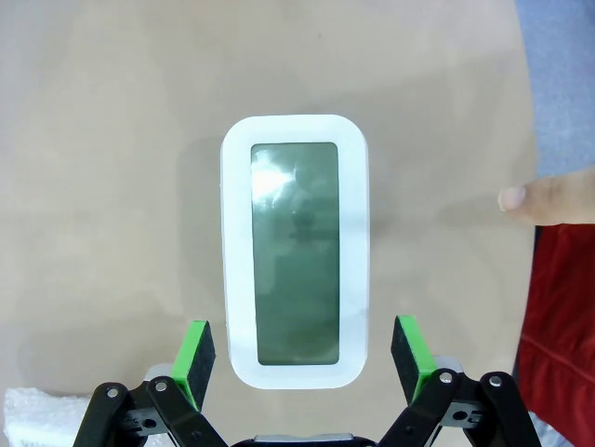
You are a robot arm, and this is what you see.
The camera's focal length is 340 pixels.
**What's the camera-distance offset of the point at (x=567, y=237) beyond the point at (x=397, y=220)? Round it.**
5 inches

**Straight-line distance, the point at (x=297, y=310) to the point at (x=6, y=259)? Round it.**
10 inches

**The point at (x=297, y=310) — depth? Round it.**
6 inches

**Compare the depth of the point at (x=485, y=404) and the point at (x=315, y=199); which is closer to the camera?**
the point at (x=485, y=404)

**how far is it the point at (x=485, y=404) to the point at (x=315, y=199)
Round it.**
4 inches

